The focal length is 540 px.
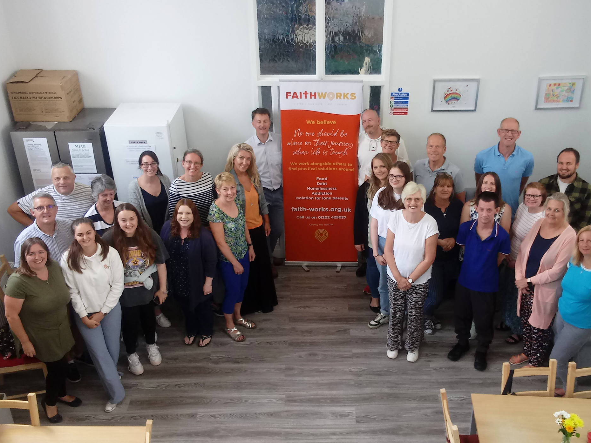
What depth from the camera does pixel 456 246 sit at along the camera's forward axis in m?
4.48

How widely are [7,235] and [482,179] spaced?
4.03 m

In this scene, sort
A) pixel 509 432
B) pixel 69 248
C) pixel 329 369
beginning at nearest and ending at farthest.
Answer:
pixel 509 432
pixel 69 248
pixel 329 369

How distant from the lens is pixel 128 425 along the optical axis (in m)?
3.96

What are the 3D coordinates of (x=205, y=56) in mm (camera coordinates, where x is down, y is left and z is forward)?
(-1567, 852, 5148)

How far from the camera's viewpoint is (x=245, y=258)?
15.0 feet

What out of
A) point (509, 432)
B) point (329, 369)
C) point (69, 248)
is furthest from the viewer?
point (329, 369)

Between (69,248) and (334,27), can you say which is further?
(334,27)

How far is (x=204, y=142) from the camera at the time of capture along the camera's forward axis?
18.0ft

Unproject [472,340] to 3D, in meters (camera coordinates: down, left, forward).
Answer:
(1.03, -1.53, 4.64)

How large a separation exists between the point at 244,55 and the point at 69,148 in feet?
5.95

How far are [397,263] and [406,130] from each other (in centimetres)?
178

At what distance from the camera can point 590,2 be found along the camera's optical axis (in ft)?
15.6

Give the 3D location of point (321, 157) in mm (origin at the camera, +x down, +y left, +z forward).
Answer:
(-632, -254, 5300)

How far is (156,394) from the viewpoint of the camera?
4.20m

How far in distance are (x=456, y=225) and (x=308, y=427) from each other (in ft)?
6.36

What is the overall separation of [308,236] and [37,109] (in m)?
2.83

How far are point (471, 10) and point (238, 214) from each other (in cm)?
282

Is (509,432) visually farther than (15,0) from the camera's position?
No

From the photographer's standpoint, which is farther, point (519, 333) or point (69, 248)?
point (519, 333)

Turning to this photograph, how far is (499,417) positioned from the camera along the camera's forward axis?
296 centimetres

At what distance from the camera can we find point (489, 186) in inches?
160

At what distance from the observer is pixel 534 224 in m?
3.93
